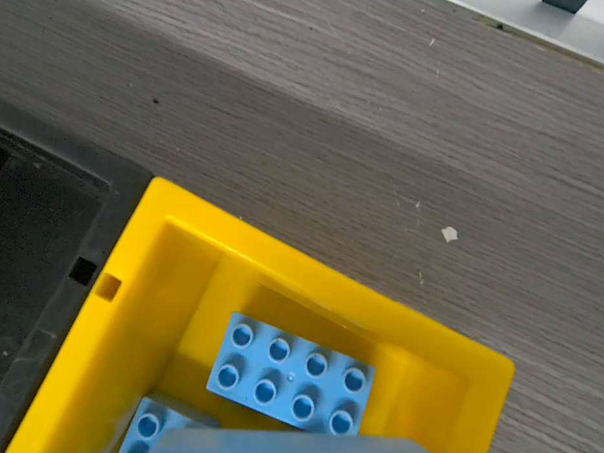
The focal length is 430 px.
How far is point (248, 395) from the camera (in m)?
0.174
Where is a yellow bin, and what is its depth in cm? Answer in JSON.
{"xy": [159, 352], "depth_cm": 17.7}
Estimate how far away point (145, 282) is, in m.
0.137
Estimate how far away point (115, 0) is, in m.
0.247
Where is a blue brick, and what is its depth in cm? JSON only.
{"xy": [297, 382], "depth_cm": 17.5}
